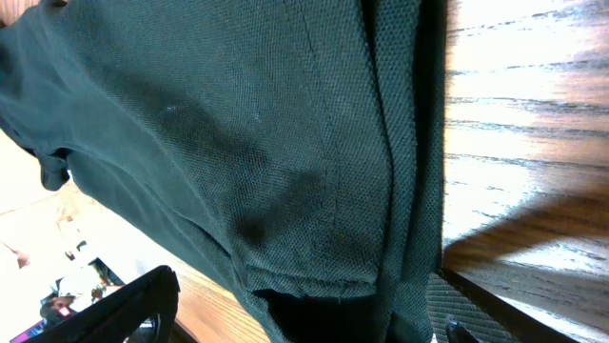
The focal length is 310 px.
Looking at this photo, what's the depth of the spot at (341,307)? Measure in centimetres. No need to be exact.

About 11 centimetres from the camera.

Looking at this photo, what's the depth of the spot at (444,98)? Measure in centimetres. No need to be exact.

About 8 centimetres from the camera.

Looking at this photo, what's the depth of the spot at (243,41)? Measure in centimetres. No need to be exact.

About 10 centimetres from the camera.

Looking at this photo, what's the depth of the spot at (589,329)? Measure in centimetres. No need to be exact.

About 8 centimetres from the camera.

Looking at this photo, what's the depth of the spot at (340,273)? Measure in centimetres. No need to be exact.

About 9 centimetres from the camera.

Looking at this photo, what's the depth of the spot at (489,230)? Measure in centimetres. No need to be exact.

About 8 centimetres from the camera.

